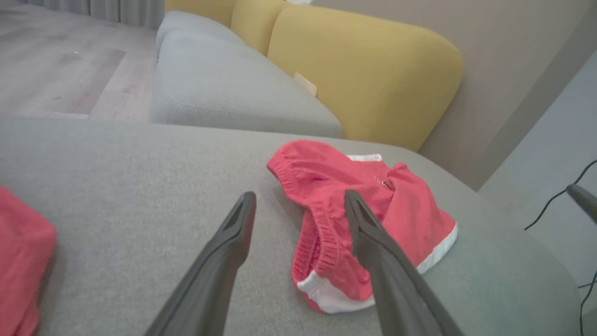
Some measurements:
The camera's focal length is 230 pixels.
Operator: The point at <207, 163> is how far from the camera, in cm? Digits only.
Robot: 28.5
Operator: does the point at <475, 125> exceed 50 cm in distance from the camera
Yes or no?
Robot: Yes
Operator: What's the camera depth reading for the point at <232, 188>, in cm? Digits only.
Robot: 25.9
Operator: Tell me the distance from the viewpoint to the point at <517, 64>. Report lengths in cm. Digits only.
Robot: 64.5
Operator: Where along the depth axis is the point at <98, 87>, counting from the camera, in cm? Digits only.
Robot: 115.1
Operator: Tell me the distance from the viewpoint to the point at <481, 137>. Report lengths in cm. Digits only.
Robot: 73.8
